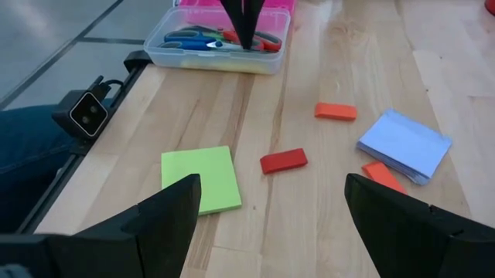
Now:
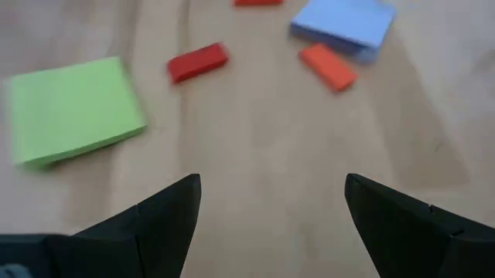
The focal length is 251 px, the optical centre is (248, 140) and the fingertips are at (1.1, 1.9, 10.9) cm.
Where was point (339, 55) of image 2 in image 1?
[397, 174]
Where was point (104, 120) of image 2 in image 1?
[216, 194]
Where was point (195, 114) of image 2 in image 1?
[277, 201]
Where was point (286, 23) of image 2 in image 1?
[354, 140]
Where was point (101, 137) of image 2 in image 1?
[213, 207]
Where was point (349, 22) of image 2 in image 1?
[408, 148]
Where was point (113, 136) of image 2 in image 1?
[221, 207]
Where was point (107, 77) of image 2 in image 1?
[220, 161]
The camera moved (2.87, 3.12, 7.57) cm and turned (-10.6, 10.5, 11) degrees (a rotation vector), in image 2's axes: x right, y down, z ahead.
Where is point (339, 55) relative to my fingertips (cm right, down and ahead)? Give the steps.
Same point in image 1: (397, 174)
Lens distortion: small
Without the rotation = (397, 174) rotated by (10.6, -10.5, -11) degrees = (340, 104)
Parallax in y = 104 - 55 = 49 px
Pixels from centre = 104 - 140 = -36 px
Depth = (focal length * move down - pixels from centre * move ahead) / parallax = (251 * 3.12 - (-36) * 7.57) / 49 = (783.12 - (-272.52)) / 49 = 1055.64 / 49 = 21.5 cm
Right of the camera = (x - centre x) * depth / focal length = (339 - 248) * 21.5 / 251 = 7.8 cm
Down from the camera = (y - centre y) * depth / focal length = (55 - 140) * 21.5 / 251 = -7.3 cm
From the fingertips = (right, down, depth) - fingertips = (7.8, -7.3, 21.5) - (1.1, 1.9, 10.9) = (6.7, -9.2, 10.6) cm
Between the fingers? no
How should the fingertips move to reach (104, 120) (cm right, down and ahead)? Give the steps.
Same point in image 1: (216, 194)
Lens distortion: small
Without the rotation = (216, 194) rotated by (10.6, -10.5, -11) degrees = (176, 158)
Parallax in x = 176 - 104 = 72 px
Pixels from centre = 176 - 248 = -72 px
Depth = (focal length * move right - pixels from centre * move ahead) / parallax = (251 * 2.87 - (-72) * 7.57) / 72 = (720.37 - (-545.04)) / 72 = 1265.41 / 72 = 17.6 cm
Right of the camera = (x - centre x) * depth / focal length = (104 - 248) * 17.6 / 251 = -10.1 cm
Down from the camera = (y - centre y) * depth / focal length = (120 - 140) * 17.6 / 251 = -1.4 cm
From the fingertips = (right, down, depth) - fingertips = (-10.1, -1.4, 17.6) - (1.1, 1.9, 10.9) = (-11.2, -3.3, 6.7) cm
Between the fingers? no
